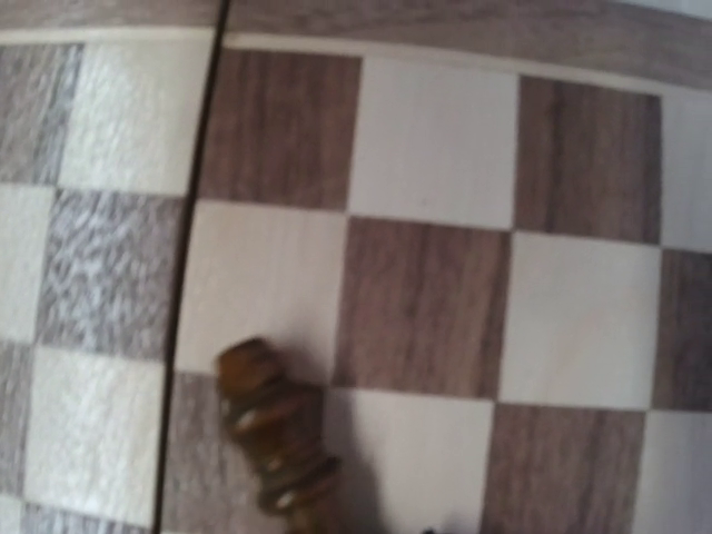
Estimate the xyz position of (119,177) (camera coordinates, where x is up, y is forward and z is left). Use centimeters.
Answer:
(1.7, 10.3, 4.4)

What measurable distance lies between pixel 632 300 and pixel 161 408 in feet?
0.292

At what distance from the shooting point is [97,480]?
98 millimetres

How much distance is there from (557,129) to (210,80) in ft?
0.219

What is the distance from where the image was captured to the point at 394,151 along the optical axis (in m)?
0.102

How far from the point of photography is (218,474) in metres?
0.097

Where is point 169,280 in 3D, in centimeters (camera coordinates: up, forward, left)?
(-0.2, 10.1, 3.3)

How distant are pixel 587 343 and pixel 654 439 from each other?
2.3 cm

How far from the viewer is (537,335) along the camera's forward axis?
9.9cm

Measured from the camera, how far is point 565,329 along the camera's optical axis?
9.9 cm

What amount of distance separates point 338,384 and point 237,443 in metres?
0.021

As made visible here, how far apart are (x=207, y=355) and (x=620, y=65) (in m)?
0.097

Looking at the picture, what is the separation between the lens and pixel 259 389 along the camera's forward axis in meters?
0.087

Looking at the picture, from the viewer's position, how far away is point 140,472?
0.098m

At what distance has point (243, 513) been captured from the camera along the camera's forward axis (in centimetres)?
9.7

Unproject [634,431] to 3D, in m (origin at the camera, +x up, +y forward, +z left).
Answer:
(-0.030, 0.097, -0.053)

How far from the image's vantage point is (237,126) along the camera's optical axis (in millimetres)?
103

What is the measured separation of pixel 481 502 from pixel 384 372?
0.097 feet
